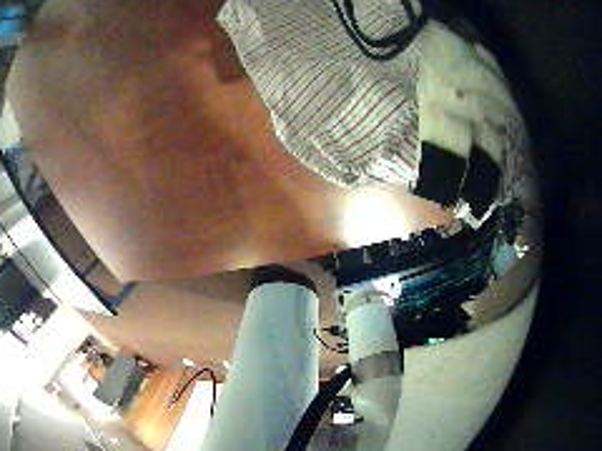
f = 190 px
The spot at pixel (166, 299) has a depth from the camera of 152 centimetres.
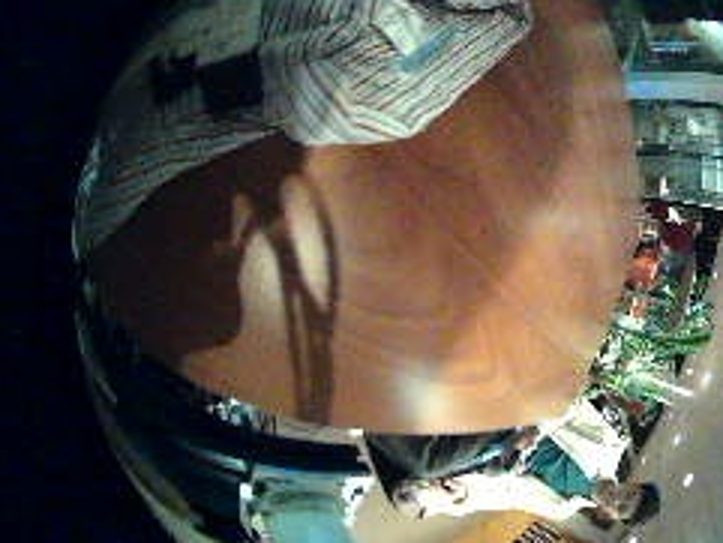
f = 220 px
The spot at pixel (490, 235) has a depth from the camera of 12 centimetres.
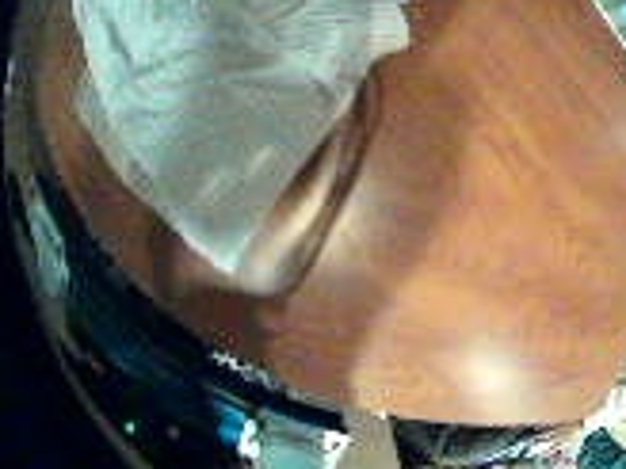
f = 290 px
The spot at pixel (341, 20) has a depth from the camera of 19 centimetres.
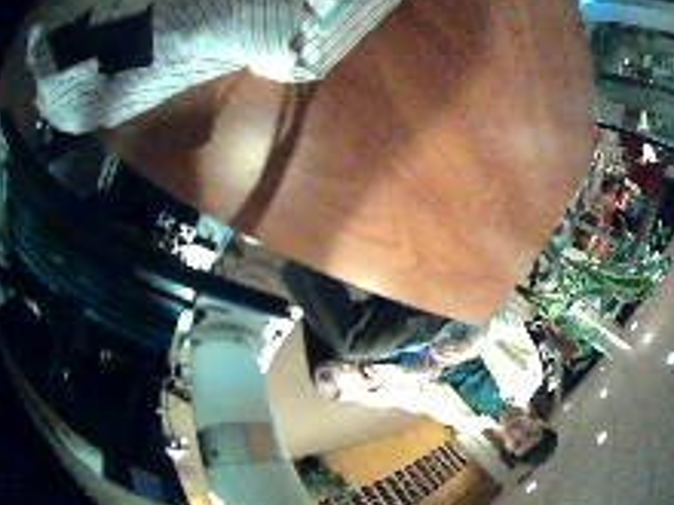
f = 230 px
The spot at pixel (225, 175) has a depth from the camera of 15 centimetres.
